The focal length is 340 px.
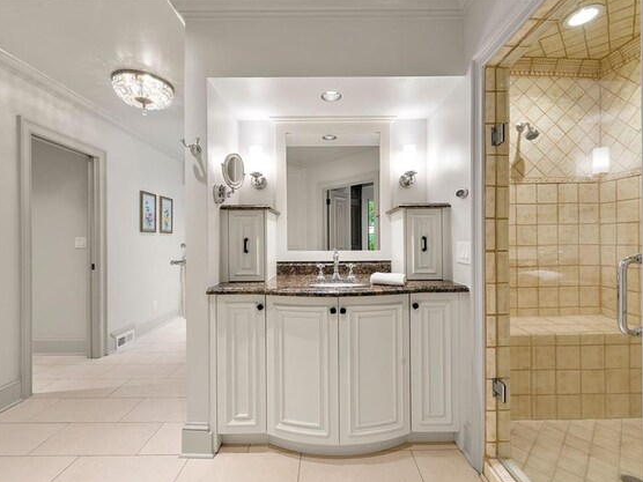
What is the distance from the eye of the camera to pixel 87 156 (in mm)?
3364

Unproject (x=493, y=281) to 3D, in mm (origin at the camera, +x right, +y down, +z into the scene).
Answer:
(872, 205, 1698)

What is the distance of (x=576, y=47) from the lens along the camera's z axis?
2.27 meters

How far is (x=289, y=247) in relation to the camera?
8.47 feet

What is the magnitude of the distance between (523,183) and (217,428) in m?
2.67

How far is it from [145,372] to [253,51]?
278cm

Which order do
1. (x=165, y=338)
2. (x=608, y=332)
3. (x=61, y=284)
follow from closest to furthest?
1. (x=608, y=332)
2. (x=61, y=284)
3. (x=165, y=338)

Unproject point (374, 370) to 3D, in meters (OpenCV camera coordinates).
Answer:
(0.28, 0.68, 1.78)

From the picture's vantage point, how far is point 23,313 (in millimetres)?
2513

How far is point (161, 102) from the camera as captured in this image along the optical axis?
2768mm

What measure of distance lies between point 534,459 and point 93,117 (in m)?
4.40

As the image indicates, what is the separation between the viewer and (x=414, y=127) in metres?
2.51

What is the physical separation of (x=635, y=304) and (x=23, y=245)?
14.2 ft

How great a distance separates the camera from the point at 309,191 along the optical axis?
102 inches

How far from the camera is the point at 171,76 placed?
8.81 feet

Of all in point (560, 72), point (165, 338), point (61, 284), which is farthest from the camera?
point (165, 338)

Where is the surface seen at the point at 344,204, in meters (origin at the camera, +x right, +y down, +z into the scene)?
(0.17, -0.29, 2.59)

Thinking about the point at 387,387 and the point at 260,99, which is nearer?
the point at 387,387

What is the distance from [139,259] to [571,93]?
4.58 meters

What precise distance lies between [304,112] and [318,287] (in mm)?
1267

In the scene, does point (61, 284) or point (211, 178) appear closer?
point (211, 178)

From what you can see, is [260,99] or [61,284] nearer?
[260,99]

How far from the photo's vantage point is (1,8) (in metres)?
1.94
